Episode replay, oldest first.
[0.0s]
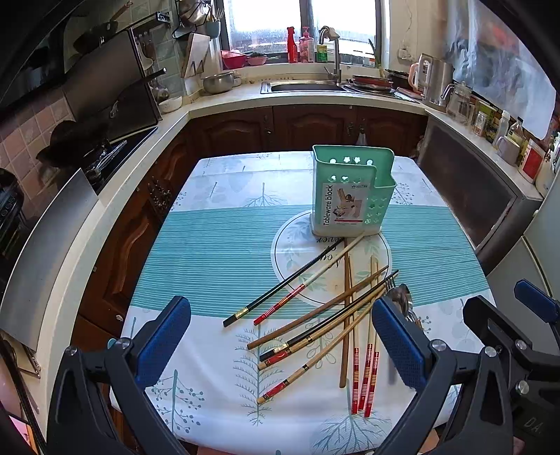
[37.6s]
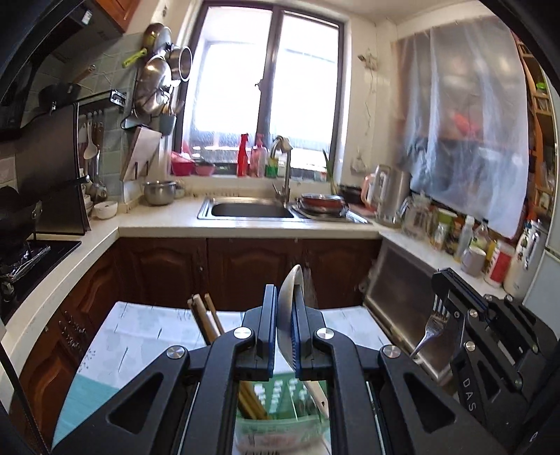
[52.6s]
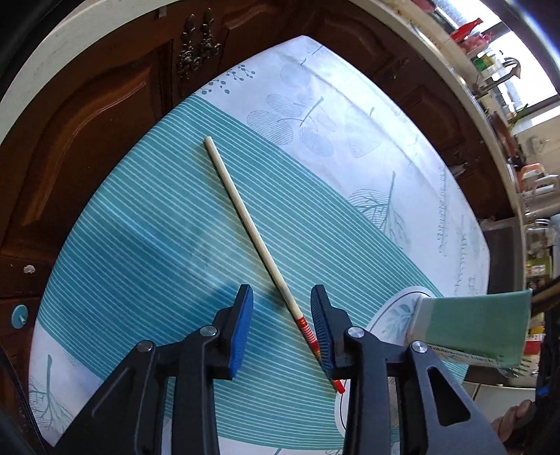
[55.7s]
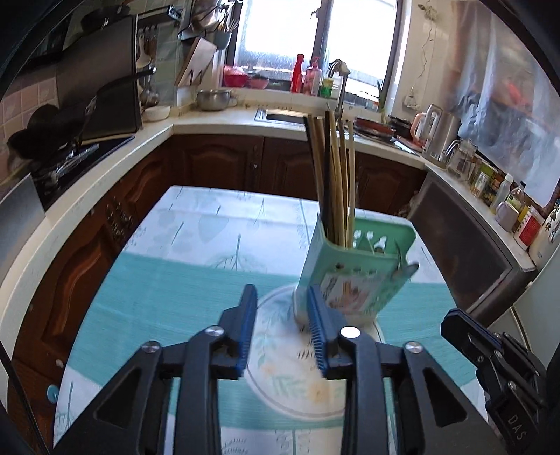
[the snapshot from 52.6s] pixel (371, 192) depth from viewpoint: 20.7 centimeters
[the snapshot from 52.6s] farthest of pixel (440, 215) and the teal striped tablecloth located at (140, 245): Pixel (440, 215)
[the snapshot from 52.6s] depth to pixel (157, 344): 11.3 centimeters
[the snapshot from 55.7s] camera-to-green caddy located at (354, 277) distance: 20.5 centimeters
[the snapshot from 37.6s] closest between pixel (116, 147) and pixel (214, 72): Pixel (116, 147)
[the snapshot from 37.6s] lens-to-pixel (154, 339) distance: 35.8 centimeters
